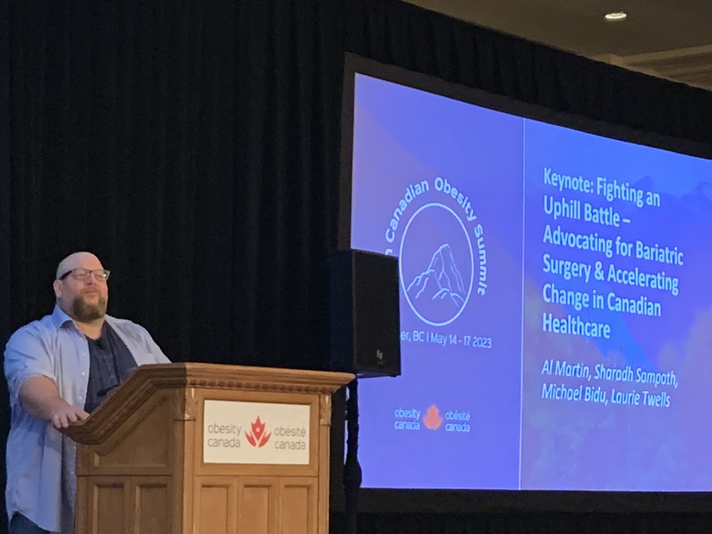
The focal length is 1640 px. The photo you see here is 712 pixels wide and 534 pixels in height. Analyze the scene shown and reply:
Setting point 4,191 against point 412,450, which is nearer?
point 4,191

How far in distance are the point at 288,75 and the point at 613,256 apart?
86.4 inches

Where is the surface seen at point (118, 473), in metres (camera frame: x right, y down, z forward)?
(-0.71, 0.62, 4.94)

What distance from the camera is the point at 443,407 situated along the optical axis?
23.6 ft

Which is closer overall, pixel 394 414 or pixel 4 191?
pixel 4 191

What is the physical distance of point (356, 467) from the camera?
6.63 metres

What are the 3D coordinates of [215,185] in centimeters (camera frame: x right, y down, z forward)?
(-56, -33, 661)

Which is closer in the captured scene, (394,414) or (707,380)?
(394,414)

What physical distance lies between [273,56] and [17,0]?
1186 millimetres

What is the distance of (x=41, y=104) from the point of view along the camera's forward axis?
6040mm

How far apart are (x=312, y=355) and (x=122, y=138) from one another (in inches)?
47.8

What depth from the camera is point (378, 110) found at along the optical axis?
7081 millimetres

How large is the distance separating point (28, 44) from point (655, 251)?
3718mm

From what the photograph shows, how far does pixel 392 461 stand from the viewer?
22.7ft

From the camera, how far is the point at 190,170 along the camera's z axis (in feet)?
21.4

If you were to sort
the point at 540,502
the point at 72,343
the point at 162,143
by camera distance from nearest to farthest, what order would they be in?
the point at 72,343, the point at 162,143, the point at 540,502

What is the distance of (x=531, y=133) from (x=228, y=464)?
3501 mm

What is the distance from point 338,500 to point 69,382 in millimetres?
1568

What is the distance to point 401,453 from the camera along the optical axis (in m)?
6.98

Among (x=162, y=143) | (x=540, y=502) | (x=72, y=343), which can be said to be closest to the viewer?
(x=72, y=343)

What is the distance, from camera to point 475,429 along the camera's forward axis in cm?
732

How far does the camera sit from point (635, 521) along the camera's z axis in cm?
842

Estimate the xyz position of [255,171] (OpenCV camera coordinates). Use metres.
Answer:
(-0.41, -0.39, 6.66)
